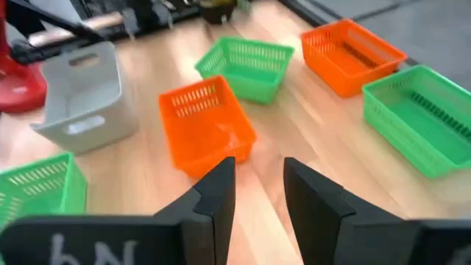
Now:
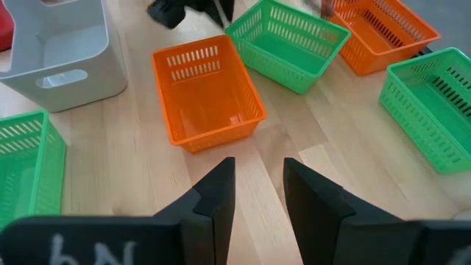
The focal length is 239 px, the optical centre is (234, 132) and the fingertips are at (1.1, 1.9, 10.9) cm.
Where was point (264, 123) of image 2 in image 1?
[258, 145]
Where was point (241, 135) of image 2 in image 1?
[237, 157]
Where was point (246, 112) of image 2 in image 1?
[241, 137]
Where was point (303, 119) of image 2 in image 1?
[294, 140]
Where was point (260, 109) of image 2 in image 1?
[252, 132]
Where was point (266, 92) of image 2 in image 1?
[256, 118]
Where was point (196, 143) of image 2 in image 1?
[197, 167]
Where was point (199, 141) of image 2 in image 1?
[200, 165]
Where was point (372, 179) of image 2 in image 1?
[363, 190]
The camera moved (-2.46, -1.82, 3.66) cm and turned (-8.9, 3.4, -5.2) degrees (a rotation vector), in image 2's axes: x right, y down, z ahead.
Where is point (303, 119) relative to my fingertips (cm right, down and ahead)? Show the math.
Match in image 1: (294, 140)
Lens distortion: small
With the camera's turn undone = (294, 140) rotated by (8.9, -3.4, 5.2) degrees = (280, 108)
Parallax in x = 280 - 303 = -23 px
Pixels from centre = 280 - 234 = 46 px
Depth = (focal length · move right - pixels from centre · move ahead) / parallax = (239 · (-2.46) - 46 · 3.66) / (-23) = (-587.94 - 168.36) / (-23) = -756.3 / (-23) = 32.9 cm
Right of the camera = (x - centre x) · depth / focal length = (303 - 234) · 32.9 / 239 = 9.5 cm
Down from the camera = (y - centre y) · depth / focal length = (119 - 132) · 32.9 / 239 = -1.8 cm
Offset = (right, down, depth) - fingertips = (9.5, -1.8, 32.9) - (1.1, 1.9, 10.9) = (8.4, -3.7, 22.0) cm
Between the fingers? no
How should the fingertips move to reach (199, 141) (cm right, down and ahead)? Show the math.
Match in image 1: (200, 165)
Lens distortion: small, but the point shifts too little to triangulate reliably
Estimated depth ≈ 27.7 cm
Right of the camera = (x - centre x) · depth / focal length = (199 - 234) · 27.7 / 239 = -4.1 cm
Down from the camera = (y - centre y) · depth / focal length = (141 - 132) · 27.7 / 239 = 1.0 cm
Offset = (right, down, depth) - fingertips = (-4.1, 1.0, 27.7) - (1.1, 1.9, 10.9) = (-5.2, -0.9, 16.8) cm
Between the fingers? no
